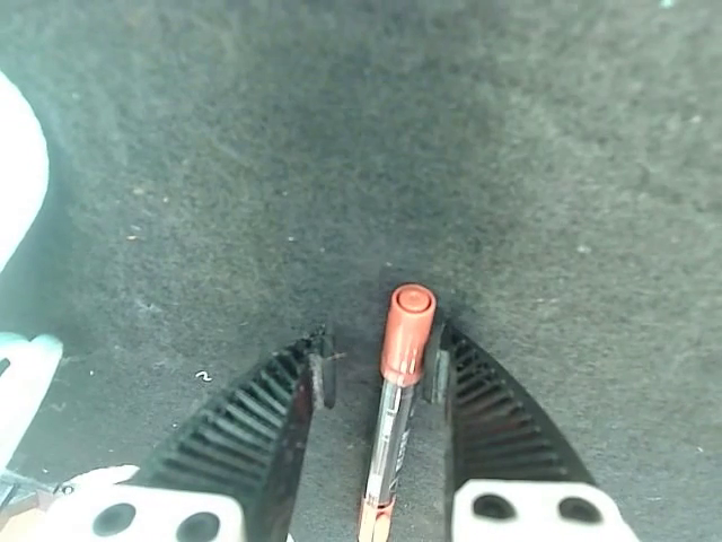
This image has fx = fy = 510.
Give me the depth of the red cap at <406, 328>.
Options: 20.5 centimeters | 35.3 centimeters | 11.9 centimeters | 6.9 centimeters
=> 11.9 centimeters
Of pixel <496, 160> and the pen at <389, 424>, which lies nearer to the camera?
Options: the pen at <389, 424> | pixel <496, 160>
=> pixel <496, 160>
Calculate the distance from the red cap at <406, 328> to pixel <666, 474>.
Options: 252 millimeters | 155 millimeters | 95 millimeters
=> 95 millimeters
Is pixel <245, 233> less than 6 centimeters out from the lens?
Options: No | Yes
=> No
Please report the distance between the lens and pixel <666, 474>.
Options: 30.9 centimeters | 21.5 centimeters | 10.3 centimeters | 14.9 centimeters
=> 14.9 centimeters
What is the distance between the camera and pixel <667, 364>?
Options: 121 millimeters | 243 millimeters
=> 121 millimeters
